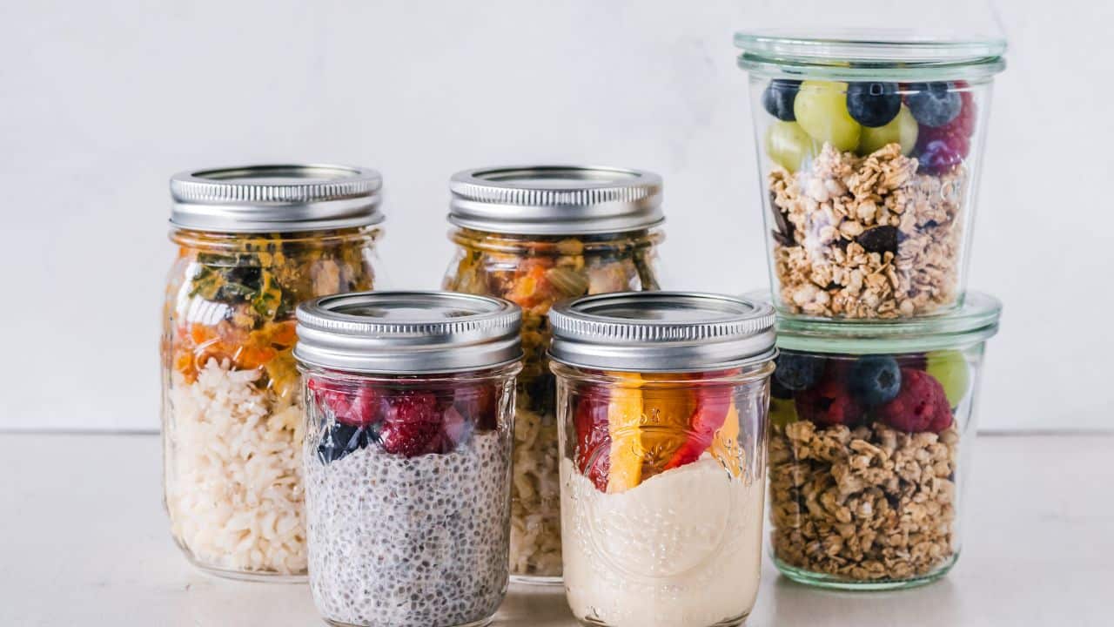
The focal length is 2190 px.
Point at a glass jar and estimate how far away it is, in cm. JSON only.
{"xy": [535, 273], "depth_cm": 92.8}
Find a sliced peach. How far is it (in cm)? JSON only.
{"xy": [625, 433], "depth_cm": 86.0}
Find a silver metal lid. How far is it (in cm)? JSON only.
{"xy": [661, 332], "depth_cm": 85.0}
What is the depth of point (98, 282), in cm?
122.6
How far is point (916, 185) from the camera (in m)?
0.911
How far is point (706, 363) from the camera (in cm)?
85.4
